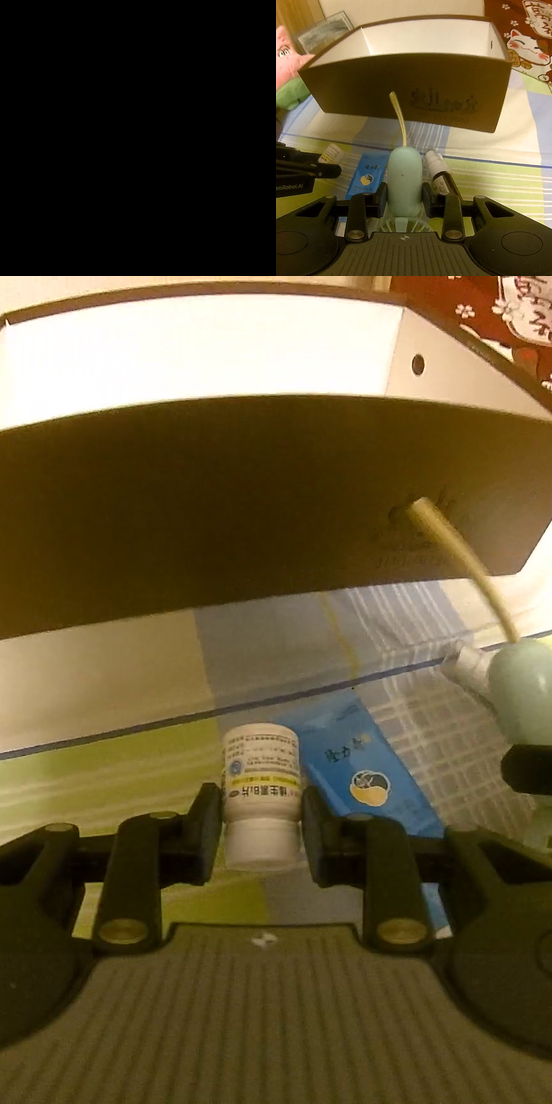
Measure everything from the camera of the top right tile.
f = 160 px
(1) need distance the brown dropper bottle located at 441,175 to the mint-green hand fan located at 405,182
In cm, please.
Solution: Approximately 7.2 cm.
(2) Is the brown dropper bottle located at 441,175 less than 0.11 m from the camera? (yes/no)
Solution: No.
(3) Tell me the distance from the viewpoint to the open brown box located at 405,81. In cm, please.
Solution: Approximately 20.5 cm.
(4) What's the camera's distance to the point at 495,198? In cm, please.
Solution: Approximately 17.4 cm.
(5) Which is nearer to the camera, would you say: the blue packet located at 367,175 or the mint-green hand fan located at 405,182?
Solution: The mint-green hand fan.
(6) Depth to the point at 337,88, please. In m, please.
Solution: Approximately 0.250 m.
